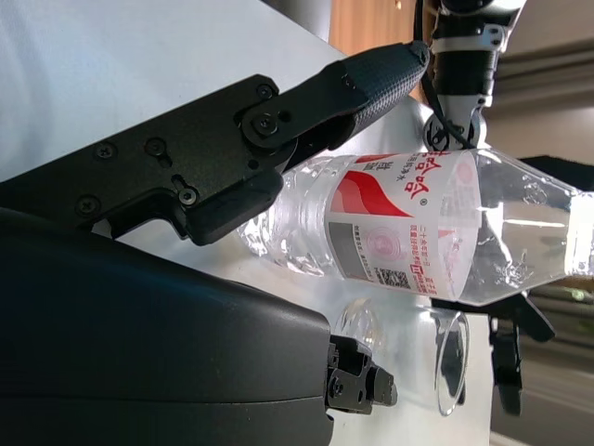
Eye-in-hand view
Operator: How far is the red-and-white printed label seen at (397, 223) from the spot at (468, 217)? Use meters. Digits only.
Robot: 0.026
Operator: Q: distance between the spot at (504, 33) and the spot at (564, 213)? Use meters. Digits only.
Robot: 0.265
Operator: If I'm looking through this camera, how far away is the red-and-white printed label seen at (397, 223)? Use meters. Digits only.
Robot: 0.144
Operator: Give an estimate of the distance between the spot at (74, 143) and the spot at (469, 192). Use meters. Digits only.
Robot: 0.147
